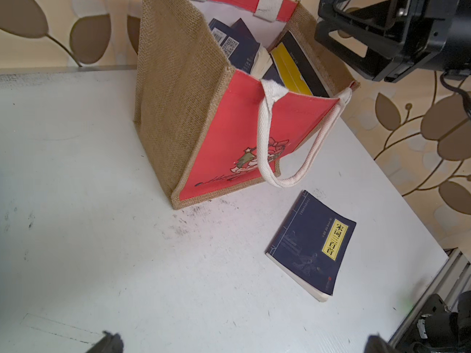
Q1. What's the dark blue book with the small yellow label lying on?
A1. It's lying on the white tabletop.

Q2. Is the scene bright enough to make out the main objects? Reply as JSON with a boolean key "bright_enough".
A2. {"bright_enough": true}

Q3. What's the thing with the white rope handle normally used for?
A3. carrying items

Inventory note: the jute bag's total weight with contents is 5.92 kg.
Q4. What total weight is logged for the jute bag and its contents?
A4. The logged total weight is 5.92 kg.

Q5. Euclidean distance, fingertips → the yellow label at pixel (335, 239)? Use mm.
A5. 444

